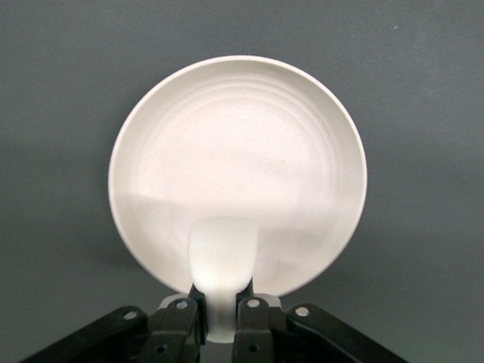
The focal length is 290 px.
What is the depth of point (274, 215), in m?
0.255
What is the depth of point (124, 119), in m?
0.229
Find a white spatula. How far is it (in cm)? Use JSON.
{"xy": [221, 265], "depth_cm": 13.9}
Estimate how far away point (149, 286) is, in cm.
27.2
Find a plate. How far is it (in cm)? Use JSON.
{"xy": [238, 151], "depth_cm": 23.7}
